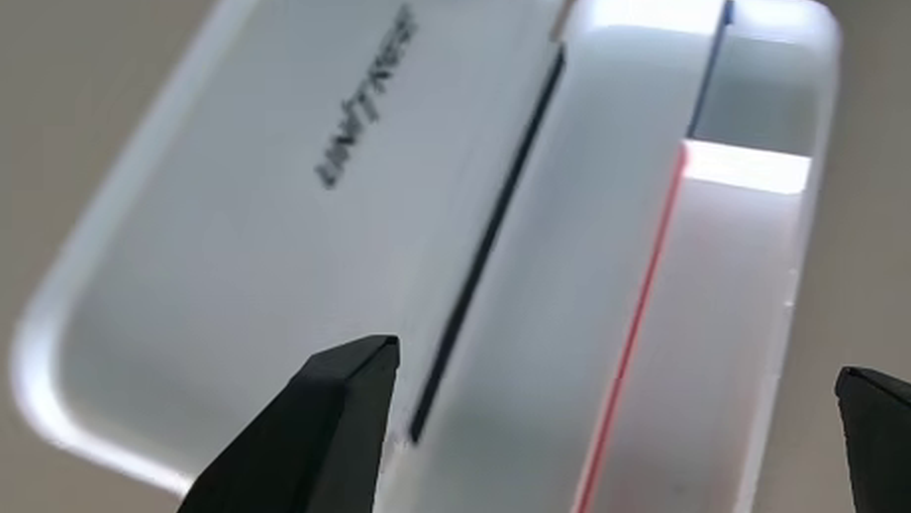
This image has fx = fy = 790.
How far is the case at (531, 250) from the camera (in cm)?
17.9
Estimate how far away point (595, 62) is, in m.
0.258
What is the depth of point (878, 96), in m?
0.241
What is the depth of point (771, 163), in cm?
22.2
